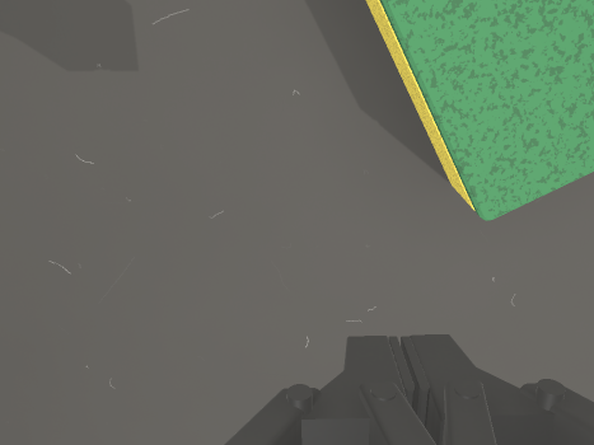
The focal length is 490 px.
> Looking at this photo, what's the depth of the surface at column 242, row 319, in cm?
Somewhere near 21.0 cm.
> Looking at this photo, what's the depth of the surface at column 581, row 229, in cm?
Somewhere near 19.2 cm.
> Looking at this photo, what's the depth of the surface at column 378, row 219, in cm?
Somewhere near 19.2 cm.
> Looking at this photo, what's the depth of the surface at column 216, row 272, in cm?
Somewhere near 20.2 cm.
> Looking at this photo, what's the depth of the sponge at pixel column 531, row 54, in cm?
Somewhere near 13.5 cm.
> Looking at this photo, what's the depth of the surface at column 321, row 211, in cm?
Somewhere near 19.1 cm.
